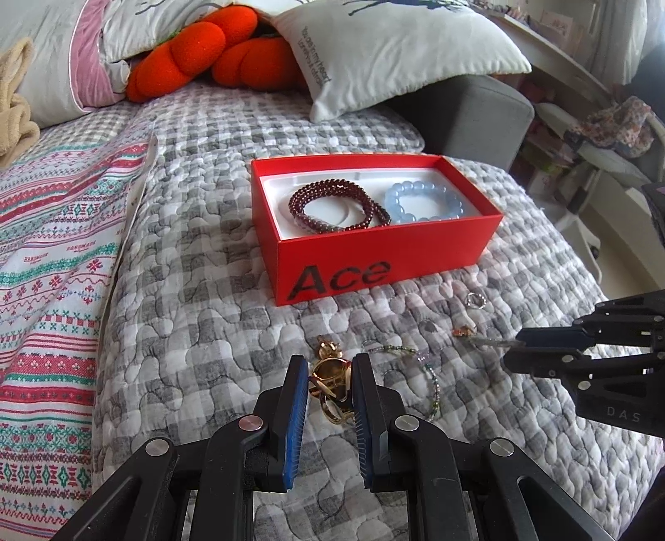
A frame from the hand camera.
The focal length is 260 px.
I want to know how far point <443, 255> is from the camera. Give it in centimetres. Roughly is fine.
about 23 centimetres

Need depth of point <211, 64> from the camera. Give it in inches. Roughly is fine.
about 21 inches

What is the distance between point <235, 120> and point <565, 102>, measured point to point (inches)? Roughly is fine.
about 57 inches

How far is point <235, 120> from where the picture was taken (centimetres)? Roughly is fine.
about 43 centimetres

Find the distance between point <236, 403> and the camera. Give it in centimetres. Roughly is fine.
about 15 centimetres

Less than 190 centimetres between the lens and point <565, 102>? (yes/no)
yes

